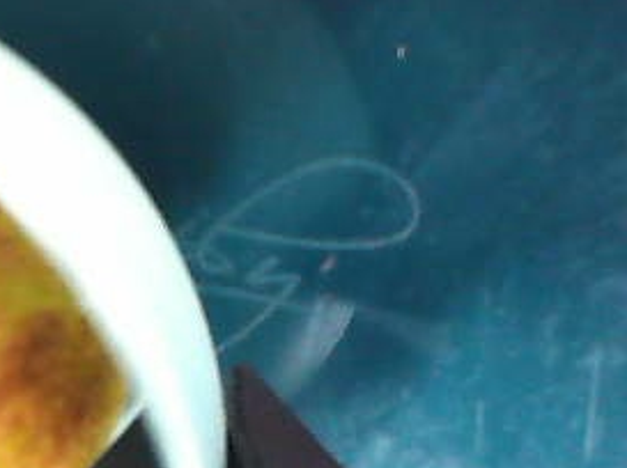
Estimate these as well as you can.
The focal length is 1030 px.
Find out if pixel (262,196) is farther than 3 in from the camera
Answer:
yes
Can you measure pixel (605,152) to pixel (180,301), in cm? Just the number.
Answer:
5.5
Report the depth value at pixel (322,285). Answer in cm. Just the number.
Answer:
14.1
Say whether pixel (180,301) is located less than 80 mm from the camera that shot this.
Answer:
no
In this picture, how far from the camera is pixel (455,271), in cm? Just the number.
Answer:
13.8
